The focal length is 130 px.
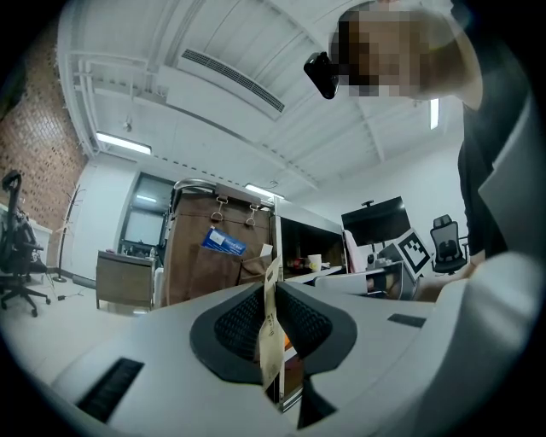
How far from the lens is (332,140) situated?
237.8cm

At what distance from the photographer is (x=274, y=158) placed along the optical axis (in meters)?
2.679

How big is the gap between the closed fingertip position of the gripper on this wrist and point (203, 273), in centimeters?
22.5

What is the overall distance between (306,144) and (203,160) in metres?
2.236

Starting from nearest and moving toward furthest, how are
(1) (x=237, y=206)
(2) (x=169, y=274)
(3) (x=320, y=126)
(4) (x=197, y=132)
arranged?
(2) (x=169, y=274), (1) (x=237, y=206), (4) (x=197, y=132), (3) (x=320, y=126)

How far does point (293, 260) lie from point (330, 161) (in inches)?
122.21

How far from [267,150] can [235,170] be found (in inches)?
34.91

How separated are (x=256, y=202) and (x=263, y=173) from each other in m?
2.853

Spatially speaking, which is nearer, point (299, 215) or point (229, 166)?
point (299, 215)

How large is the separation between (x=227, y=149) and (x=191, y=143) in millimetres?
689

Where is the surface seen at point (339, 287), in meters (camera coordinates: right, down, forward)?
(0.097, 0.102, 0.159)

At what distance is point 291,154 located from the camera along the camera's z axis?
2.761 metres

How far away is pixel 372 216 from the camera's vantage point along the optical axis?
2.419 m

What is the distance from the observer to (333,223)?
0.891 metres

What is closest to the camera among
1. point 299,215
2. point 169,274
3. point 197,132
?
point 169,274

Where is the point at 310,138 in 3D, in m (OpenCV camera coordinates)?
(0.795, -1.601, 2.359)

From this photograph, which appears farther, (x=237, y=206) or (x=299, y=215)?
(x=299, y=215)

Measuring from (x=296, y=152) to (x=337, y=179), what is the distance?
1732mm

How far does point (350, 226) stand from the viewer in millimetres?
2678

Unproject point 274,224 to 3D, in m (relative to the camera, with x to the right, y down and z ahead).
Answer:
(0.010, 0.030, 0.447)

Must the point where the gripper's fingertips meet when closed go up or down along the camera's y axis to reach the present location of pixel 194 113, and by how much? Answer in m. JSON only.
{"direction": "up", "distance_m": 1.483}

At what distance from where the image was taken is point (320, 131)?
2.198m

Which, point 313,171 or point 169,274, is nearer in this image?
point 169,274

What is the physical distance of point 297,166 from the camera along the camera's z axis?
10.476ft

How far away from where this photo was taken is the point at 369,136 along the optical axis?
2.186m

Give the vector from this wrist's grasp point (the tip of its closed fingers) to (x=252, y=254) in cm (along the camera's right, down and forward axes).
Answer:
(-6.4, 6.2, 26.6)

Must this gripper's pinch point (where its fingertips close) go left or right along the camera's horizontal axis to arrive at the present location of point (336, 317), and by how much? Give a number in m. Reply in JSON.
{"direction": "right", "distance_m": 0.023}
